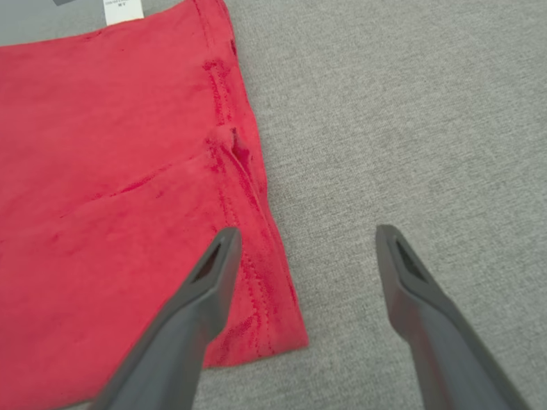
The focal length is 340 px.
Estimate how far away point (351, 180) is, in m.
0.152
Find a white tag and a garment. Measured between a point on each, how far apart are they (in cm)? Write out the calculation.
White tag: at (123, 7), depth ≈ 23.8 cm
Garment: at (58, 169), depth ≈ 17.1 cm
Difference in the image plane ≈ 12.3 cm
Depth difference = 23.8 - 17.1 = 6.7 cm
Distance = √(difference in the image plane² + depth difference²) = √(12.3² + 6.7²) = 14.0 cm
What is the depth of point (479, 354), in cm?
6.5
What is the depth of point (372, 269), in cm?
13.1
